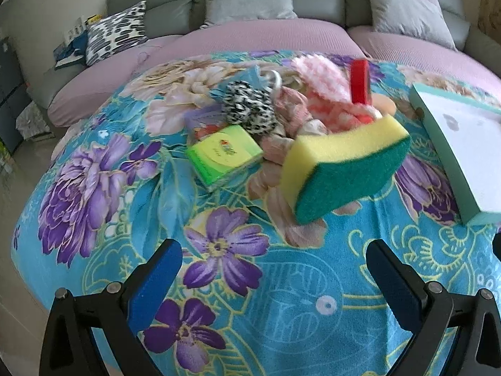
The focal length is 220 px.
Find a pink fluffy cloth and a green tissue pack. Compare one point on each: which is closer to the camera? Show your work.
Pink fluffy cloth: at (323, 84), depth ≈ 22.0 cm
Green tissue pack: at (224, 155), depth ≈ 19.5 cm
Comparison: 19.5 < 22.0
Closer: green tissue pack
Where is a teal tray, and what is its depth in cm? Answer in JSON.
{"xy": [447, 162], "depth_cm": 18.5}
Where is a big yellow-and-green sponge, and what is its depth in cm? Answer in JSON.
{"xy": [345, 168], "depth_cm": 12.1}
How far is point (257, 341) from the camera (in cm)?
11.3
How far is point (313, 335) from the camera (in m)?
0.113
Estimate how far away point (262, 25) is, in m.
0.610
